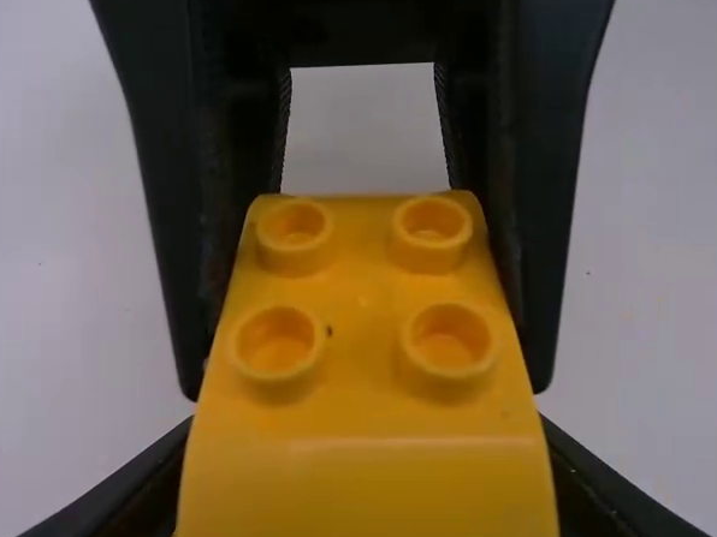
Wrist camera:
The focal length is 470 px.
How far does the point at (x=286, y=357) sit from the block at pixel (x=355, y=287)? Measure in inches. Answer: About 0.6 in
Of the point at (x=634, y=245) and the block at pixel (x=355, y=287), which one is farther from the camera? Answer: The point at (x=634, y=245)
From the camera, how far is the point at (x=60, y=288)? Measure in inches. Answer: About 5.4 in
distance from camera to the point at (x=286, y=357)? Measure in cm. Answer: About 5.5 cm
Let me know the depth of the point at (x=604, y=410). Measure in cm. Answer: About 10.9 cm
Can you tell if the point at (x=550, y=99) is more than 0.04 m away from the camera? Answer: Yes
